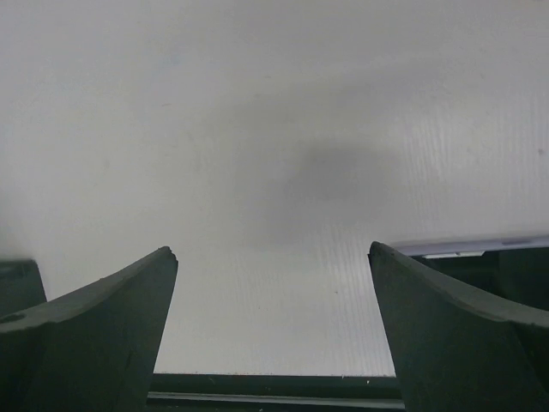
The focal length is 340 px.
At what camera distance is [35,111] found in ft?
1.077

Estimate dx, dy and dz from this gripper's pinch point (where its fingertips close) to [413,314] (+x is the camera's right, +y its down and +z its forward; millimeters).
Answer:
(44, 15, -47)

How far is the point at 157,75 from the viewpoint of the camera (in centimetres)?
29.2

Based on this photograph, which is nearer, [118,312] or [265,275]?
[118,312]

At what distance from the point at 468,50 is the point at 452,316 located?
8.97 inches

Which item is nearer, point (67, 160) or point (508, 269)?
point (508, 269)

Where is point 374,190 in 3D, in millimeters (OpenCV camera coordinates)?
(80, -16, 269)

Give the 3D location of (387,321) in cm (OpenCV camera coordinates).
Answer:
(4.3, 4.2, 12.7)

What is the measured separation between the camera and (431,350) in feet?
0.299

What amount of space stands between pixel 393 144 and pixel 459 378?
20.8 centimetres

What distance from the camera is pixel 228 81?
27.8cm

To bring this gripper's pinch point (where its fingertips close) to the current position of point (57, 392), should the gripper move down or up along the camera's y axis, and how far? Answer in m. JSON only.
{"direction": "down", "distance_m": 0.021}

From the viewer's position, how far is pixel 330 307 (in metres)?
0.299

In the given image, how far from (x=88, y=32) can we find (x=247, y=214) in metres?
0.218

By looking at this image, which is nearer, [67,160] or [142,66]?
[142,66]

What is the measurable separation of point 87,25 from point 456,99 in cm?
31.7

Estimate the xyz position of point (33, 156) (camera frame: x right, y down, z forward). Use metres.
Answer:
(-0.248, -0.055, 0.340)

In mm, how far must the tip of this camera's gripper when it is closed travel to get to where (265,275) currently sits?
163

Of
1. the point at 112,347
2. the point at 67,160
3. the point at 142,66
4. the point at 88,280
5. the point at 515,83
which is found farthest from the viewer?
the point at 88,280

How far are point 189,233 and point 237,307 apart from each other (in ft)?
0.276

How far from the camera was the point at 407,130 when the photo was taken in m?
0.254

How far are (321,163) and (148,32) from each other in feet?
0.612

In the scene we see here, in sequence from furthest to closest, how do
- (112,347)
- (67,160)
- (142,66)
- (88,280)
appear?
(88,280)
(67,160)
(142,66)
(112,347)

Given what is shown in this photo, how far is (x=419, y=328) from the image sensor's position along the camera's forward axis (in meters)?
0.099

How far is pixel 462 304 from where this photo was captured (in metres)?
0.079

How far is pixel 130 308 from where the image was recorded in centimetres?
10.2

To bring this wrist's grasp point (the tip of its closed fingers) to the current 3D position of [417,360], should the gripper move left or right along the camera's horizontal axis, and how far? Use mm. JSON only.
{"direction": "right", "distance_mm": 44}
